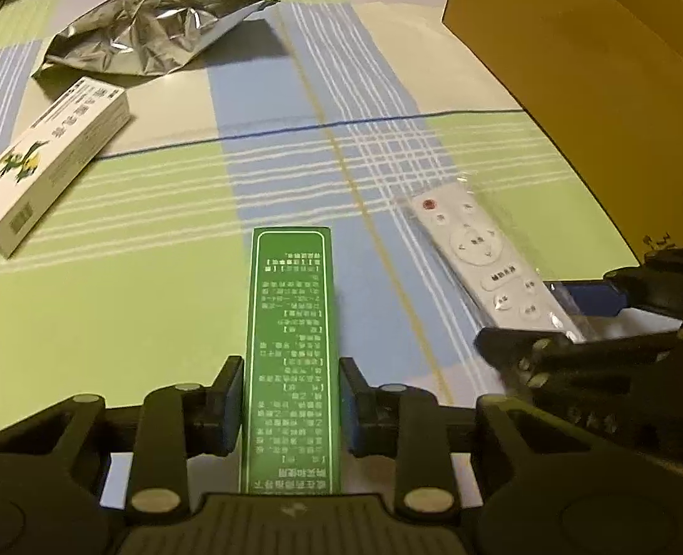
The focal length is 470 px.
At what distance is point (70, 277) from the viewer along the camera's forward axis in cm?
20.8

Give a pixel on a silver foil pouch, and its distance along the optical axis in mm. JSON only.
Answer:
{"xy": [152, 24], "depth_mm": 268}

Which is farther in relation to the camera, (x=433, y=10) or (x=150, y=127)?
(x=433, y=10)

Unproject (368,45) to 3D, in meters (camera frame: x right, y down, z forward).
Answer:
(0.026, -0.191, 0.354)

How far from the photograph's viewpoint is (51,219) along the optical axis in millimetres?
222

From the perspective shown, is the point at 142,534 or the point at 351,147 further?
the point at 351,147

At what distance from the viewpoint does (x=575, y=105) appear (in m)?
0.295

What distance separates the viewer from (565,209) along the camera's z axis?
0.969 feet

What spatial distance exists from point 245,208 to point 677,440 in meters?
0.226

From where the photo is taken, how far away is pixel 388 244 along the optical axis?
0.252m

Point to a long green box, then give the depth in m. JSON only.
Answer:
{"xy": [293, 325], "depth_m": 0.150}

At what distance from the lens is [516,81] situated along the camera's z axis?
13.53 inches

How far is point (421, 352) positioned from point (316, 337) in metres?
0.089

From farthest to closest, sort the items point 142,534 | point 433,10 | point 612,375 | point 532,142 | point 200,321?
point 433,10, point 532,142, point 200,321, point 612,375, point 142,534

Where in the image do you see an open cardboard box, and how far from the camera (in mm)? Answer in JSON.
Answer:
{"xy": [615, 74], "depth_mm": 250}

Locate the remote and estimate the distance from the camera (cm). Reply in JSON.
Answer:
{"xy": [478, 256], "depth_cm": 25.0}

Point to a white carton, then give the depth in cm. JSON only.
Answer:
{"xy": [46, 174], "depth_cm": 21.1}

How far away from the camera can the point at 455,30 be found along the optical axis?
39.0 centimetres

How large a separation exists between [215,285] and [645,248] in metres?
0.278

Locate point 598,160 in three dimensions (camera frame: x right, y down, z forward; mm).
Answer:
(186, -81, 293)

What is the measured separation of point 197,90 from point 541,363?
26.9 centimetres

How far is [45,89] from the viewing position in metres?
0.272
